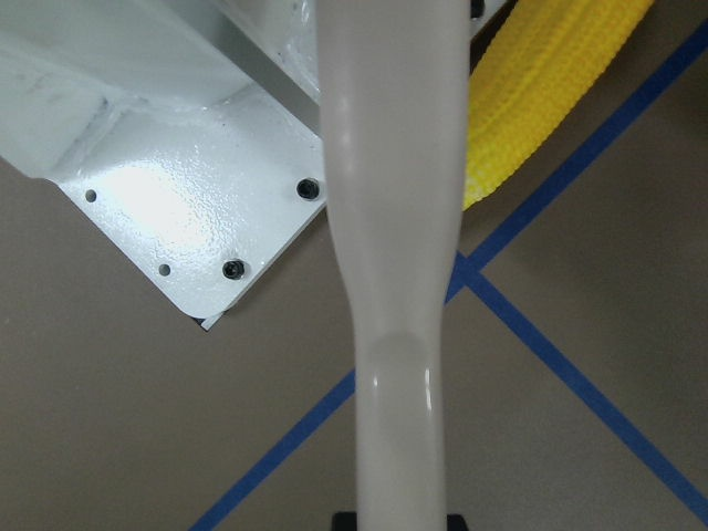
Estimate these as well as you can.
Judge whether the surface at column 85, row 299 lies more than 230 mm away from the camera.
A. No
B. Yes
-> B. Yes
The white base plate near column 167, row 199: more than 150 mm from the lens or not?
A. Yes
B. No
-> A. Yes
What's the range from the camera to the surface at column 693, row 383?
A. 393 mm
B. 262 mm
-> B. 262 mm
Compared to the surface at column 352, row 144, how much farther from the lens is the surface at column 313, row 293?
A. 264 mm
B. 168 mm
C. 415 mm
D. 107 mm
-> B. 168 mm
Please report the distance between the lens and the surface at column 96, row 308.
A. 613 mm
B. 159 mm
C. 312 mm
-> C. 312 mm
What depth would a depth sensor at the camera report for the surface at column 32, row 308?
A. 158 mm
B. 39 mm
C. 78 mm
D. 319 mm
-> D. 319 mm
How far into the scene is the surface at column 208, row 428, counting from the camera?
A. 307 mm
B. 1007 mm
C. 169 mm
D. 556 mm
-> A. 307 mm
